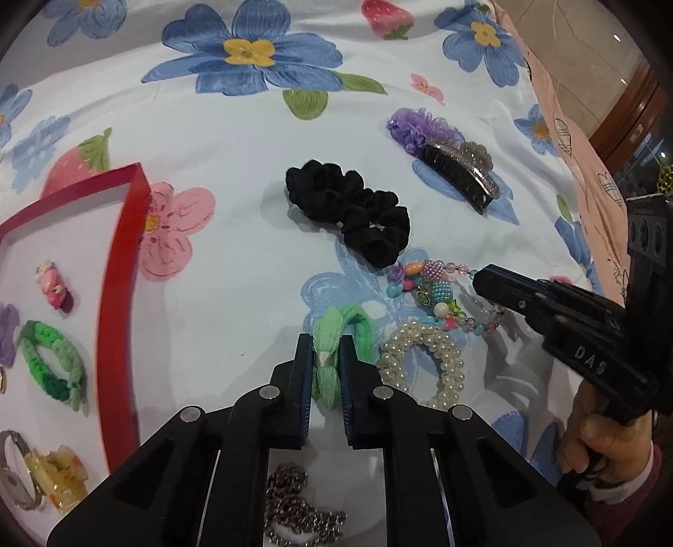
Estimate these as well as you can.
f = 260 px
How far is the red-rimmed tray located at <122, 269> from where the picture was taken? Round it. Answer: Around 0.11 m.
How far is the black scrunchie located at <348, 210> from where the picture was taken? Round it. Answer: Around 0.15 m.
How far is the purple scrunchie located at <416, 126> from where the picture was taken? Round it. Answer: Around 0.23 m.
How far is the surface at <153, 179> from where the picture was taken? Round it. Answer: Around 0.15 m.
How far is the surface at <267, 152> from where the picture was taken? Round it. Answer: Around 0.18 m.
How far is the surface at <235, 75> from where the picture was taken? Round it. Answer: Around 0.23 m.
